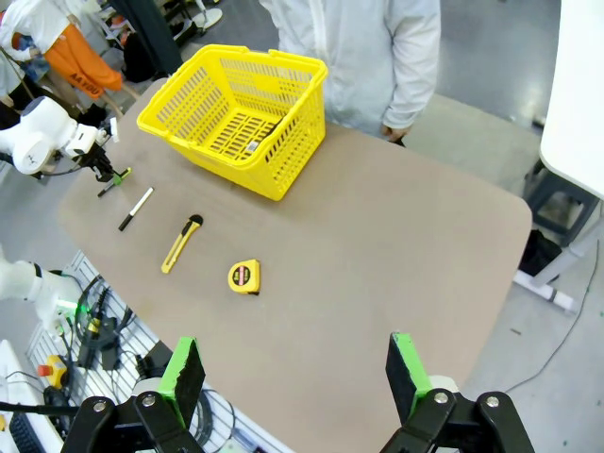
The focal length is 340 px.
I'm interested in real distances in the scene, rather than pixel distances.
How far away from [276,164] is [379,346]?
355 millimetres

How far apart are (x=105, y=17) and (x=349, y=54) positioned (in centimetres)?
334.6

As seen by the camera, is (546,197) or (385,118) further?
(546,197)

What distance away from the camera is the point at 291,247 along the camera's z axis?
2.120 ft

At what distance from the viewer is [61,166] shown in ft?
8.43

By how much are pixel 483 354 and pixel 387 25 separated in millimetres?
1268

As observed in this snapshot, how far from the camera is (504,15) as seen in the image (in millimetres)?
2003

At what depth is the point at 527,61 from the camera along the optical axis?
177.8 cm

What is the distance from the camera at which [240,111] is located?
2.716 feet

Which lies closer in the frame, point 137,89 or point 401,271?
point 401,271

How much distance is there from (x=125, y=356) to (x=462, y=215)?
0.89 m

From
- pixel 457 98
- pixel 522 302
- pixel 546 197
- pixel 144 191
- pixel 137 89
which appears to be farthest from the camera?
pixel 137 89

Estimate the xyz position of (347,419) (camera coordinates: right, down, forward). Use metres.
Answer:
(0.074, 0.300, 0.496)

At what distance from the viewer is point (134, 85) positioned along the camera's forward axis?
9.123ft

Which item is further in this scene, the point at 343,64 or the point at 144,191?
the point at 144,191

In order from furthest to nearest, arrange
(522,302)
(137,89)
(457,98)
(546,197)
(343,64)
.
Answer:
(137,89), (457,98), (522,302), (546,197), (343,64)

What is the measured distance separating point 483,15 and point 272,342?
9.269 feet

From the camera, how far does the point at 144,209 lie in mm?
795

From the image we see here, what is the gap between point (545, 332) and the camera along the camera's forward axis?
1.18m

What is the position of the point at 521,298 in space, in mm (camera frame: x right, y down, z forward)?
(963, 285, 1277)

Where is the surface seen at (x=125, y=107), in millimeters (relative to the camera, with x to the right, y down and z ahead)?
(-1556, -1119, 2621)

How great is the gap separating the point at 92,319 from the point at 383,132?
1.01m

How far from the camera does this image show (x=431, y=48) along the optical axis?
685mm
